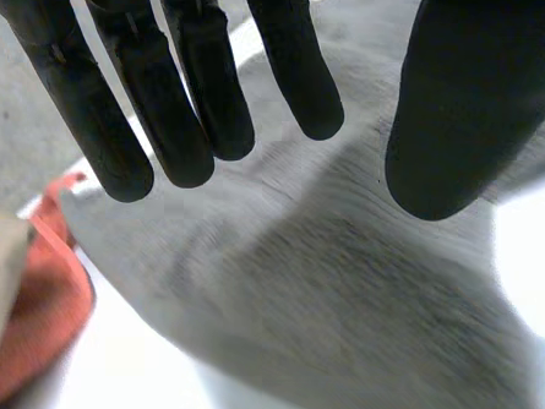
> What's the range from the camera to the spot at pixel (69,183)?
0.460 metres.
> What's the range from the camera to the spot at pixel (75,283)?
0.296 metres.
> What's the range from the camera to the spot at pixel (64,404)?
0.233 metres.
